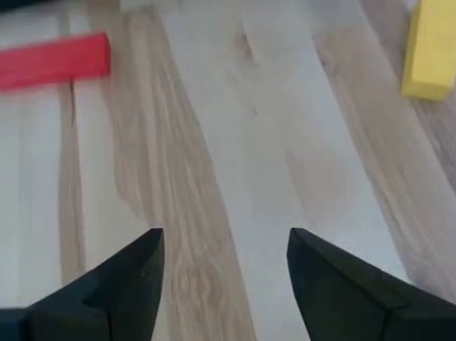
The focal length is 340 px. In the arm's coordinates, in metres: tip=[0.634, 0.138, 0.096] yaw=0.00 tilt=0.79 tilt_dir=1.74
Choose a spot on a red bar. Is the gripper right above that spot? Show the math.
Red bar: at (48, 60)
Where the gripper would land: (242, 283)
Offset right in the picture ≈ -0.134 m
Offset up in the picture ≈ 0.159 m
Picture right, in the arm's axes = (cos(yaw), sin(yaw)) = (cos(0.00), sin(0.00)) = (1.000, 0.000)
Picture up, in the arm's axes = (-sin(yaw), cos(yaw)) = (0.000, 1.000)
Move = offset right · picture right + offset up · picture up = -0.134 · (1.000, 0.000) + 0.159 · (0.000, 1.000) = (-0.134, 0.159) m
New position = tip + move = (0.634, 0.138) + (-0.134, 0.159) = (0.500, 0.297) m
Length of the move = √((-0.134)² + 0.159²) = 0.208 m
Lined up (within 0.02 m)? 0.208 ≥ 0.02, so no
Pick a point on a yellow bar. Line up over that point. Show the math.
Yellow bar: at (435, 46)
Where the gripper would land: (242, 283)
Offset right in the picture ≈ 0.128 m
Offset up in the picture ≈ 0.138 m
Picture right, in the arm's axes = (cos(yaw), sin(yaw)) = (cos(0.00), sin(0.00)) = (1.000, 0.000)
Picture up, in the arm's axes = (-sin(yaw), cos(yaw)) = (0.000, 1.000)
Move = offset right · picture right + offset up · picture up = 0.128 · (1.000, 0.000) + 0.138 · (0.000, 1.000) = (0.128, 0.138) m
New position = tip + move = (0.634, 0.138) + (0.128, 0.138) = (0.762, 0.276) m
Length of the move = √(0.128² + 0.138²) = 0.188 m
Lined up to begin with (within 0.02 m)? 0.188 ≥ 0.02, so no
